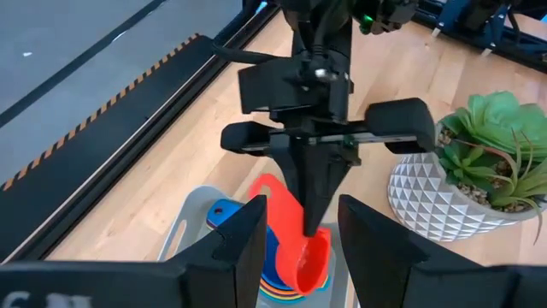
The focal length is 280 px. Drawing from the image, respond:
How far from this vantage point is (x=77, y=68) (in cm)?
156.3

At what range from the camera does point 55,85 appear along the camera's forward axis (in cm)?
149.5

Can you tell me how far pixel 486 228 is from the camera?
0.293m

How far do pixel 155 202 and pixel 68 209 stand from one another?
0.101m

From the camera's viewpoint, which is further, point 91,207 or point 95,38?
point 95,38

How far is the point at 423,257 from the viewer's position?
0.061m

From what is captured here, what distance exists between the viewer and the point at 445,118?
0.308 metres

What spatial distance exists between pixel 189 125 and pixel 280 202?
0.876ft

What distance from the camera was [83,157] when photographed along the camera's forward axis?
1.279 m

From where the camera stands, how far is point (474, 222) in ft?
0.936

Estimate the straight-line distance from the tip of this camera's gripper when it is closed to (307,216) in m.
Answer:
0.124

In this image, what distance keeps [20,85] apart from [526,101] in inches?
82.62

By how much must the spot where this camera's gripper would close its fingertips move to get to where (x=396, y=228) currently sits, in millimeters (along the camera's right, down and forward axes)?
(23, 1, -34)

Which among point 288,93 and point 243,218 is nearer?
point 243,218

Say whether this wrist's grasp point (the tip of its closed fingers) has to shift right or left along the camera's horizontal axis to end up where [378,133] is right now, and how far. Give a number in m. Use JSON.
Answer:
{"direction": "right", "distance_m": 0.060}

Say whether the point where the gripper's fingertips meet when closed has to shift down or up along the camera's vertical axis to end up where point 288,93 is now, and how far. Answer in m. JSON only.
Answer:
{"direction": "up", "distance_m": 0.062}

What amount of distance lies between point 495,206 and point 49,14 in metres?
2.430

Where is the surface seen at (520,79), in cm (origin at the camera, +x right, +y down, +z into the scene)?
(48.5, -15.2, 54.1)

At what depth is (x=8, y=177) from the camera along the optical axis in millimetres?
1229

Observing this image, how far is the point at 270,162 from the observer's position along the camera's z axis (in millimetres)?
414

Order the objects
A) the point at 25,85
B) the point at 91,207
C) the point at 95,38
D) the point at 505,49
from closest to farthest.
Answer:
the point at 91,207 < the point at 505,49 < the point at 25,85 < the point at 95,38

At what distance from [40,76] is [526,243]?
2.084 meters

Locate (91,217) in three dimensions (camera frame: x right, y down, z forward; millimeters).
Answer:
(-238, 79, 354)

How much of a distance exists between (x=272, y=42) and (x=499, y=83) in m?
0.449

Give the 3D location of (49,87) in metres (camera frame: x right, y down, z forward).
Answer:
(-1.228, -0.375, 1.486)

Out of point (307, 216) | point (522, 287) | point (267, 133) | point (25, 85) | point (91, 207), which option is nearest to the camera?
point (522, 287)

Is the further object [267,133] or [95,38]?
[95,38]
